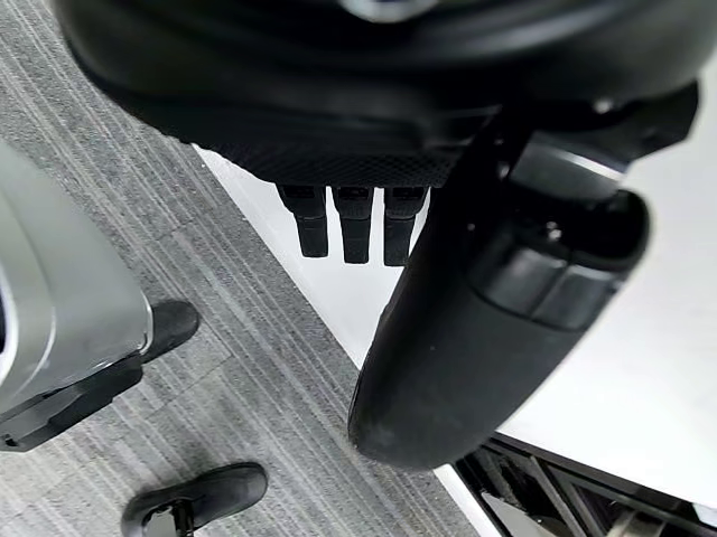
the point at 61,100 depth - 51.3cm
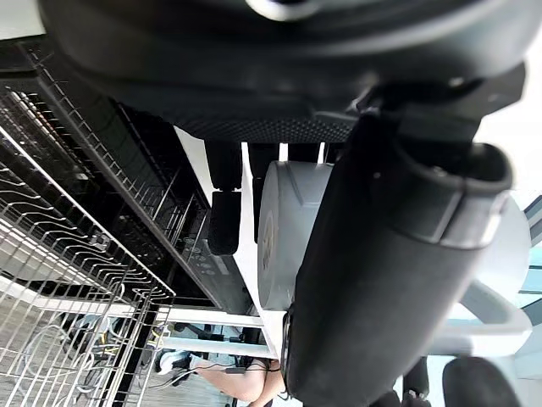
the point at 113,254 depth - 42.3cm
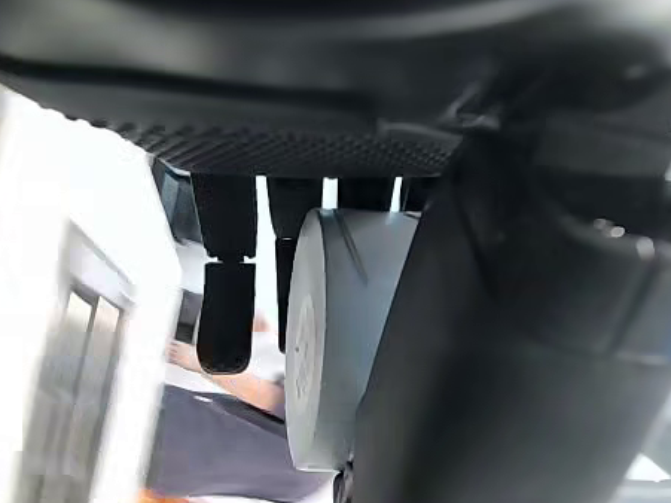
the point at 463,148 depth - 5.4cm
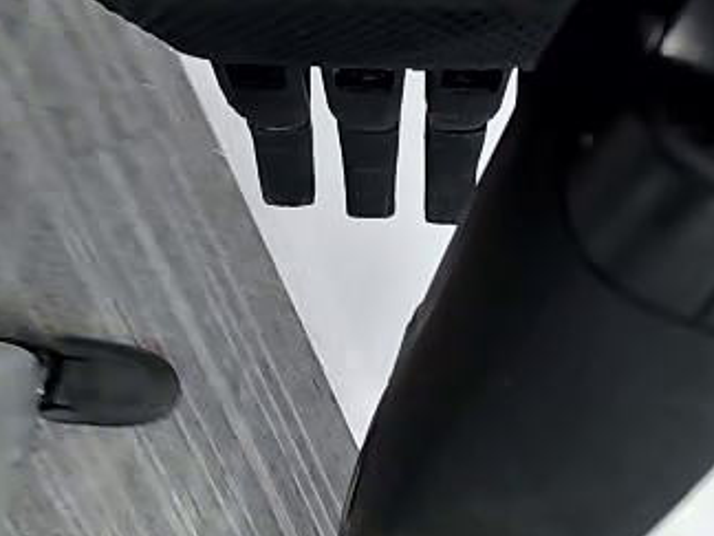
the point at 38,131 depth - 61.3cm
